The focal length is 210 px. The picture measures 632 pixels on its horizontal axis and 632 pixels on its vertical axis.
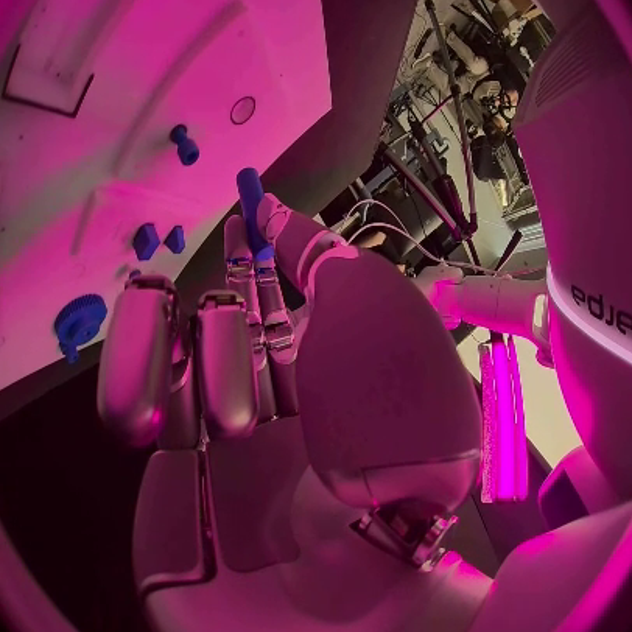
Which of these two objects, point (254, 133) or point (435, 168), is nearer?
point (254, 133)

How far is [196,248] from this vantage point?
0.829ft

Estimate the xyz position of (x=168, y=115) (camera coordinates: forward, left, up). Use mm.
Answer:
(83, 88, 94)

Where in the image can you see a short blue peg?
[249, 198]

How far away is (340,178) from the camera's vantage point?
47.7cm

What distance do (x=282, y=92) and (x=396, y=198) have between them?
1467 mm

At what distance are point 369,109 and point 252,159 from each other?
0.704 feet

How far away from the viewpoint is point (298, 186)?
0.343 m

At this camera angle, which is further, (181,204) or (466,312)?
(466,312)

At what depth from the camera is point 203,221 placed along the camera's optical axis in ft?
0.699

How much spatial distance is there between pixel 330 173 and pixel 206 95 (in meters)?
0.355

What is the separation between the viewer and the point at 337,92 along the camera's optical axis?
0.595 feet

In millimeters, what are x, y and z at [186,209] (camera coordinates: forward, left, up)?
(170, 127, 81)

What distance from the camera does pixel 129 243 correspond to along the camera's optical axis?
5.36 inches

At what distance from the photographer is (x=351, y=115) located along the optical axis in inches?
9.65

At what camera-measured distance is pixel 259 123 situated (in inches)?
5.85

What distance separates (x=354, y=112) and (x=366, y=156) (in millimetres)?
246
